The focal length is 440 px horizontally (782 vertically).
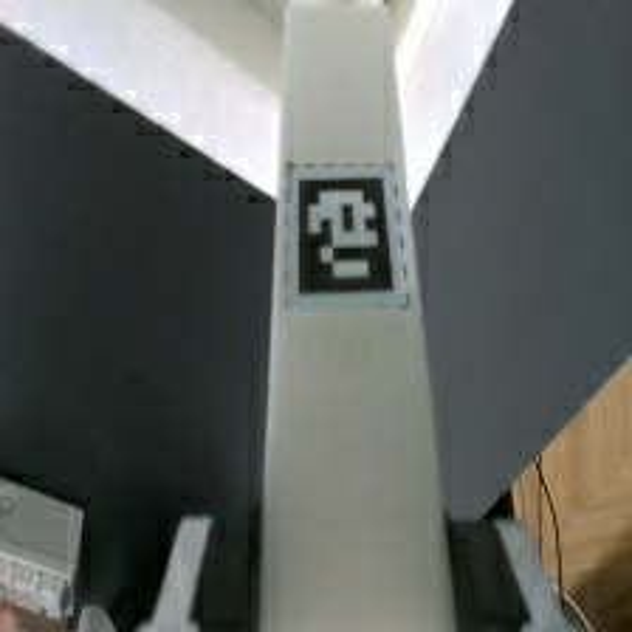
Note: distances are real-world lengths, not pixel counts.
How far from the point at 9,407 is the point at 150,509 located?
112mm

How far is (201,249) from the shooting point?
0.238 m

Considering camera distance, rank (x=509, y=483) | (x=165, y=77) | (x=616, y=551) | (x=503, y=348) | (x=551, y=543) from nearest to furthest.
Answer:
1. (x=165, y=77)
2. (x=503, y=348)
3. (x=509, y=483)
4. (x=551, y=543)
5. (x=616, y=551)

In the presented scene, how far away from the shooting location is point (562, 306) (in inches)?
9.66

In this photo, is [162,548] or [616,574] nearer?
[162,548]

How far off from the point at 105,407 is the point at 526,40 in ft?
0.924

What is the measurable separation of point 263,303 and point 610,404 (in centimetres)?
165.9

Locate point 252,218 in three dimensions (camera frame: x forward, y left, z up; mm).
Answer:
(227, 35, 26)

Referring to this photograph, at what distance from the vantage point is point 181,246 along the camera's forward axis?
0.238 metres

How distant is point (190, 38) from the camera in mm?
153

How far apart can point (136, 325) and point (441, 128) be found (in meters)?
0.192

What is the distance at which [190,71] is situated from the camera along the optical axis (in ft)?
0.519

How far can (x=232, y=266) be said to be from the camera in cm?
24.3

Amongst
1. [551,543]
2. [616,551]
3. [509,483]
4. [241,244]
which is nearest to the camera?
[241,244]

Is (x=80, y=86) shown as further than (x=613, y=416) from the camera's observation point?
No

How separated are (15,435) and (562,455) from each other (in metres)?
1.777

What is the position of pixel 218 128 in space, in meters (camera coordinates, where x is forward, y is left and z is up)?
(0.168, 0.038, 0.039)

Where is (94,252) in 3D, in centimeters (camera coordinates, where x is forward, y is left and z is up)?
(24.2, 12.2, 1.8)

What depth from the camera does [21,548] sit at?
13.74 inches

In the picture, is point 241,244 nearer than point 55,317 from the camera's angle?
Yes

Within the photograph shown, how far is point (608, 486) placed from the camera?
1763 mm

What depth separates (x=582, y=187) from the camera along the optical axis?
0.210 metres
